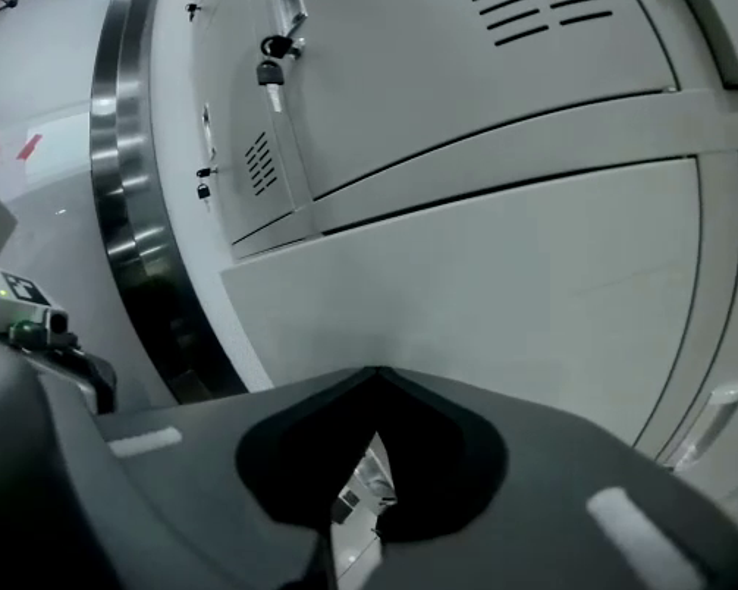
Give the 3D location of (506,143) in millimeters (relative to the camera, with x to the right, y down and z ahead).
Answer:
(69, -75, 83)

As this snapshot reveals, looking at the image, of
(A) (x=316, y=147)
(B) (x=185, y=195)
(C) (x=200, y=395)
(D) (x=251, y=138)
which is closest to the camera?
(A) (x=316, y=147)

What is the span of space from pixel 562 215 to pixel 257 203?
1.036ft

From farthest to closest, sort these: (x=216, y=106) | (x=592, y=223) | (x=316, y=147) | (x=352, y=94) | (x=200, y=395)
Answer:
(x=200, y=395)
(x=216, y=106)
(x=316, y=147)
(x=352, y=94)
(x=592, y=223)

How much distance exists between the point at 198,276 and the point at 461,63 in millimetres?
513

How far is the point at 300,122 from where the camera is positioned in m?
0.160

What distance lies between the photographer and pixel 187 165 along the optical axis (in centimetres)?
34.4

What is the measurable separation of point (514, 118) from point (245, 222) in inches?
13.98

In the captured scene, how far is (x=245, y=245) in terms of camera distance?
0.345m

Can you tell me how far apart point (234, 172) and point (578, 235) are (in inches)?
15.82

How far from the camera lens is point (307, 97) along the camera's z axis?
14.3 centimetres

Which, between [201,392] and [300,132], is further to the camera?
[201,392]

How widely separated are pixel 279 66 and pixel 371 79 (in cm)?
9.2

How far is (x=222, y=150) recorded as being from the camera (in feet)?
0.931

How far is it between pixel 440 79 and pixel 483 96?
0.027 m

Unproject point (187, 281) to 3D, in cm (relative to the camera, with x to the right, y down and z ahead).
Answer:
(-35.6, -1.6, 37.3)

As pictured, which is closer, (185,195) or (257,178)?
(257,178)

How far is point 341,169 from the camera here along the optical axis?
0.157 m

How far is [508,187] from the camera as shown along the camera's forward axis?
0.306ft

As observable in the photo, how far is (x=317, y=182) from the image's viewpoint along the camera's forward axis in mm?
178

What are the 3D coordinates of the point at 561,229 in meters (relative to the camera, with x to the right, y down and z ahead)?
(0.095, -0.030, 0.084)

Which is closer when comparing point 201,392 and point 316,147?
point 316,147

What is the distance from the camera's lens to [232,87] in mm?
203
